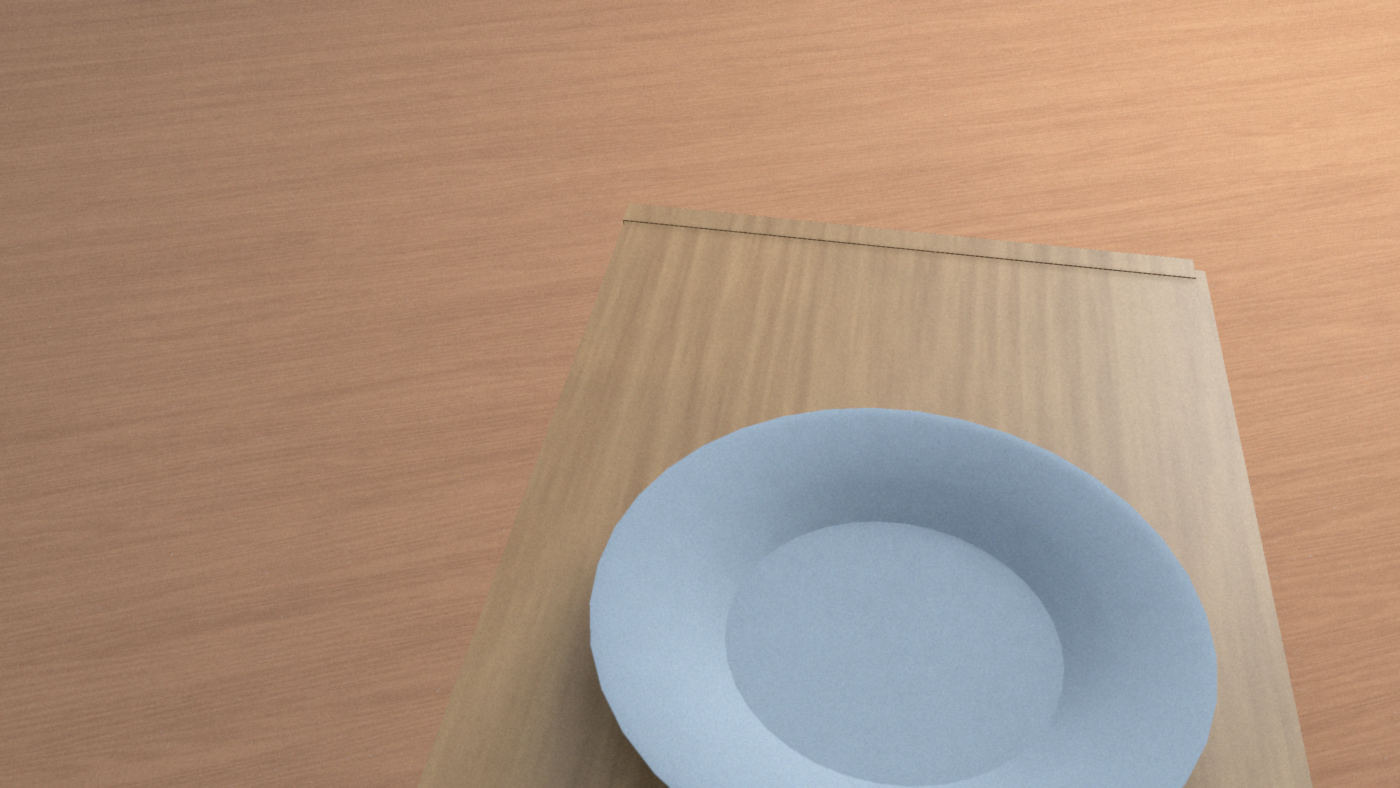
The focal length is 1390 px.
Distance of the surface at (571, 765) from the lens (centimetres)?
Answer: 30.8 cm.
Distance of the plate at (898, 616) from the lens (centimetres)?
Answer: 33.8 cm.
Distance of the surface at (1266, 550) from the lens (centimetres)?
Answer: 105.1 cm.
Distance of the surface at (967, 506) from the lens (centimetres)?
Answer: 36.1 cm.
